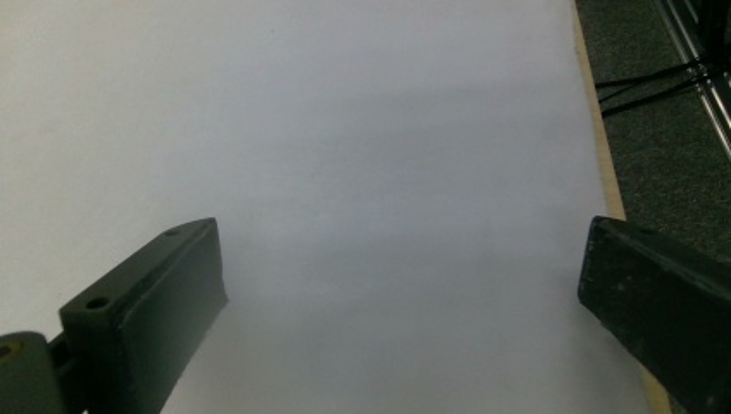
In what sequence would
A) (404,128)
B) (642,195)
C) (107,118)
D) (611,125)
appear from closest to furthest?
(404,128), (107,118), (642,195), (611,125)

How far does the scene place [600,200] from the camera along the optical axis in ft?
0.391

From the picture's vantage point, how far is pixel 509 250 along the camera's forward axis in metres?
0.116

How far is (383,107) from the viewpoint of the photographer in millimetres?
148

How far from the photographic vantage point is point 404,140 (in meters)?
0.140

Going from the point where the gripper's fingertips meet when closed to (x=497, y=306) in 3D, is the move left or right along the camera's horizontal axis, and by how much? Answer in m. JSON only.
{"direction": "right", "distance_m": 0.030}

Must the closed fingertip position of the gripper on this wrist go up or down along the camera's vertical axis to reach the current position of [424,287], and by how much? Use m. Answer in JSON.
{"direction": "down", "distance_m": 0.018}

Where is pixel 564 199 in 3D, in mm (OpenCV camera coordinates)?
(65, -2, 121)

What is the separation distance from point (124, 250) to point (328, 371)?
89 millimetres

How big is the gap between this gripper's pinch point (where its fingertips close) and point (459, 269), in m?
0.025

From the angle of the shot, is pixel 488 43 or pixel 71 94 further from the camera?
pixel 71 94

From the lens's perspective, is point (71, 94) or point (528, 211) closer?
point (528, 211)

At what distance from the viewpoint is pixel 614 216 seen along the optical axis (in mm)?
115

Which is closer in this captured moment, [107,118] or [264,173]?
[264,173]

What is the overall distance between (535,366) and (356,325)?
0.170ft

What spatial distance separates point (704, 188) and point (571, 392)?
0.985 metres

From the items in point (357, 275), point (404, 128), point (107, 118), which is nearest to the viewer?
point (357, 275)

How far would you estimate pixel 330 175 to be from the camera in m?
0.138

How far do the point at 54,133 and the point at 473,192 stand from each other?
0.190 metres

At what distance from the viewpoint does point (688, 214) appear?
2.596 feet

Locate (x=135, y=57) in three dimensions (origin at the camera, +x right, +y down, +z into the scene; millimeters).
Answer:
(-116, -75, 188)

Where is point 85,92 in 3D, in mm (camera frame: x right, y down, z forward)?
(-137, -56, 183)

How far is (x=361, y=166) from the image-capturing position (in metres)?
0.138

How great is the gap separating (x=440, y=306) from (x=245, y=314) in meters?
0.062

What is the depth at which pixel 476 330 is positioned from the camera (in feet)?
0.358

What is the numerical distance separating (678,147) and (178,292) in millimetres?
1102

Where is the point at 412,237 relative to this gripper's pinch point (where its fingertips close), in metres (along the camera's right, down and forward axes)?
(0.007, 0.003, 0.011)
